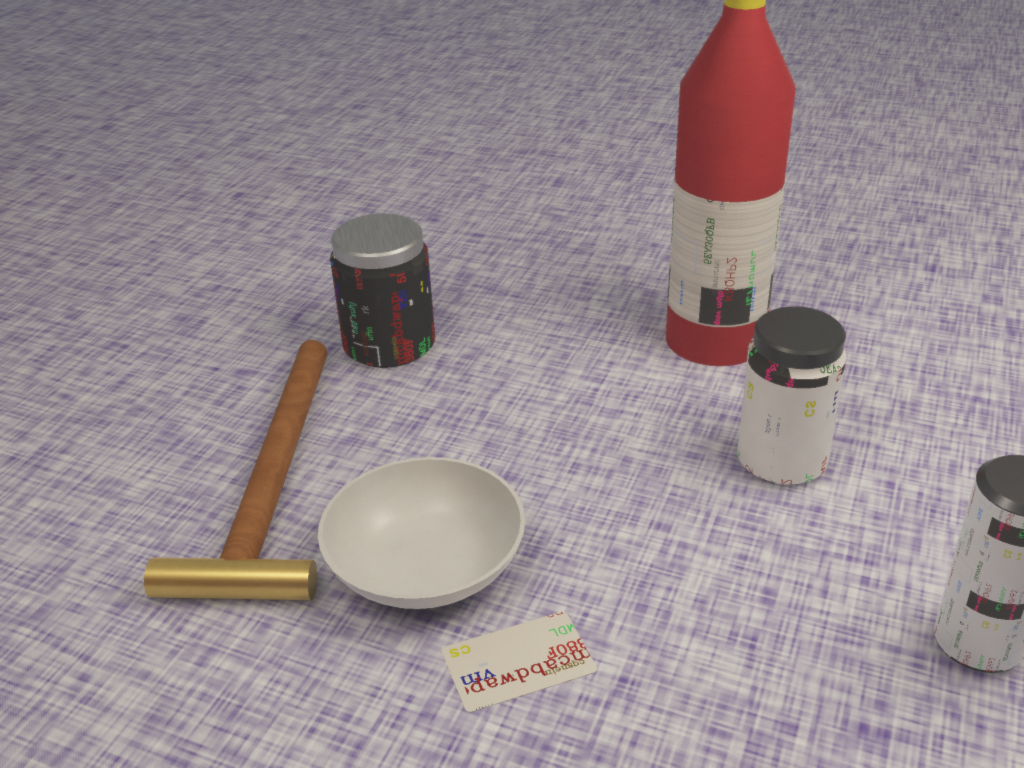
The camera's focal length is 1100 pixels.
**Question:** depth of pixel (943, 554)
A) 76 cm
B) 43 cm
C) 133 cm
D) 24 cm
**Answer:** A) 76 cm

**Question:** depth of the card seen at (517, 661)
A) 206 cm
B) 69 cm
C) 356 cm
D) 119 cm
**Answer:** B) 69 cm

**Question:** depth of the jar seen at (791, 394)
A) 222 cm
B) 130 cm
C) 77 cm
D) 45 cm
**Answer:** C) 77 cm

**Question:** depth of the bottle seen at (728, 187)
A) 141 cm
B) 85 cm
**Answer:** B) 85 cm

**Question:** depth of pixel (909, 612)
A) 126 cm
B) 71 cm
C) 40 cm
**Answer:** B) 71 cm

